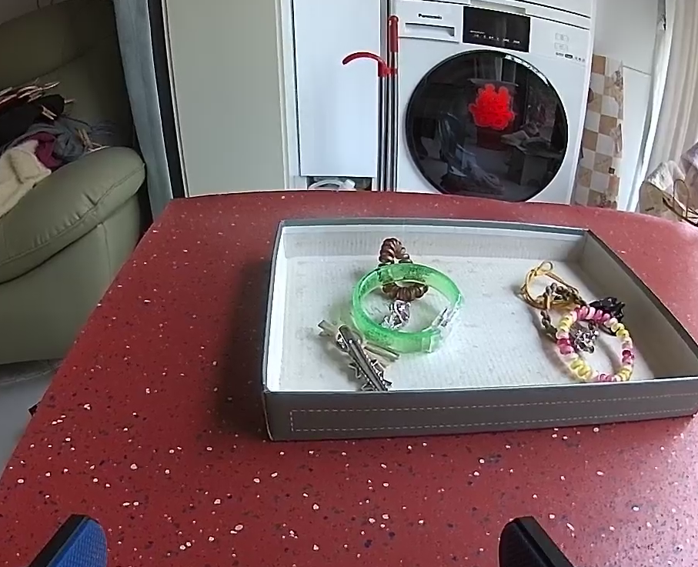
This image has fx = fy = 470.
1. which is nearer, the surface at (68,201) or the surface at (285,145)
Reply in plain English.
It looks like the surface at (68,201) is nearer.
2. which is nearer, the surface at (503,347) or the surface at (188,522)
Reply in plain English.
It looks like the surface at (188,522) is nearer.
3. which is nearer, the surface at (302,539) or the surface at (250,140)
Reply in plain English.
It looks like the surface at (302,539) is nearer.
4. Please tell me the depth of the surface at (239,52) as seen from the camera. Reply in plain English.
97 cm, roughly.
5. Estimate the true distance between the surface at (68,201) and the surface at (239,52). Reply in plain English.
Approximately 50 cm.
